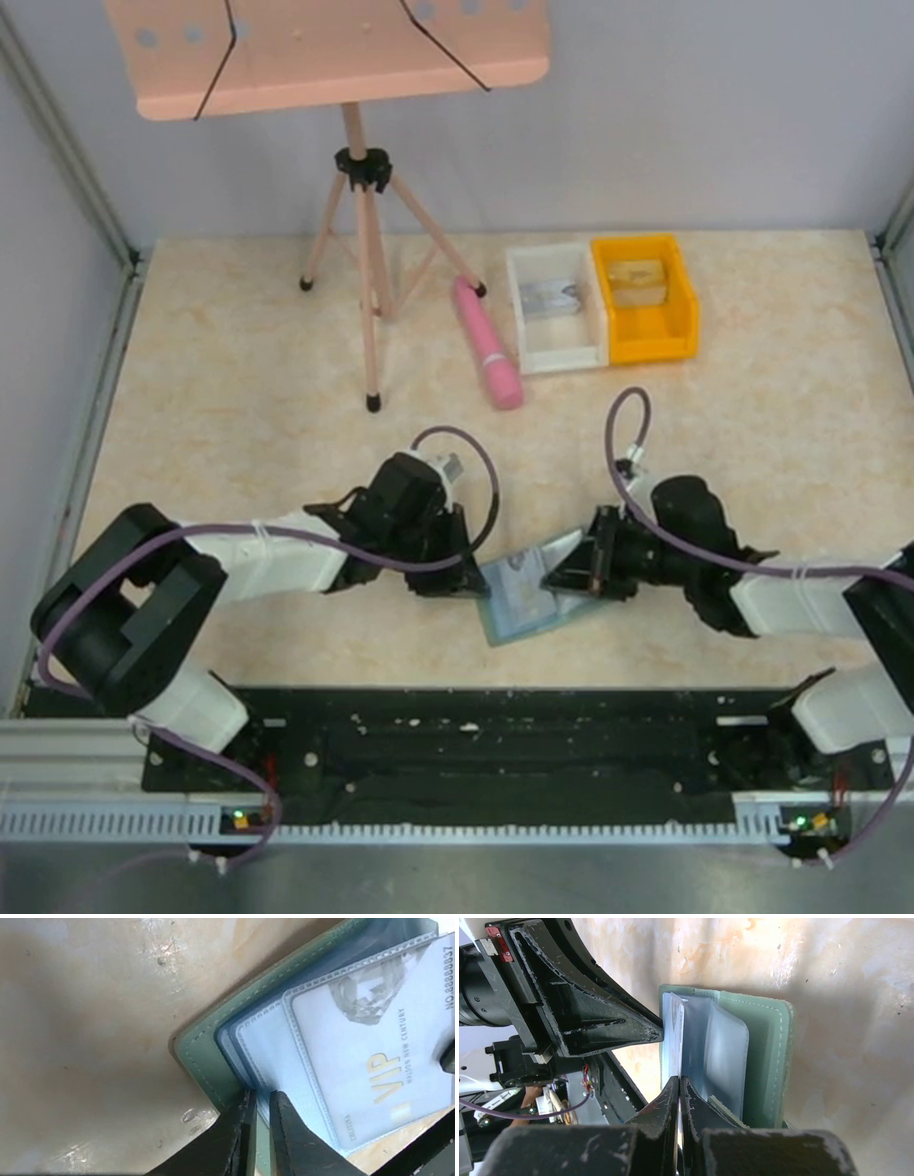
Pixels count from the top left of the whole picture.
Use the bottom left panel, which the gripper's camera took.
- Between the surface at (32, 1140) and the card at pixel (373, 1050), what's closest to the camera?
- The surface at (32, 1140)
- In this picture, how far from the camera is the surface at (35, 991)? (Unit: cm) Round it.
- Roughly 10 centimetres
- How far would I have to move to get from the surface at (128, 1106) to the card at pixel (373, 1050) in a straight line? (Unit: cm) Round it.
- Roughly 8 centimetres
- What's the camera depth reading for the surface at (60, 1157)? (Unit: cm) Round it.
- Roughly 12 centimetres
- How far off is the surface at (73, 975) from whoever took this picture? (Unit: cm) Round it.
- Roughly 10 centimetres
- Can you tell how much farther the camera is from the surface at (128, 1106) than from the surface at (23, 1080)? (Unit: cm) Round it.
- Roughly 2 centimetres
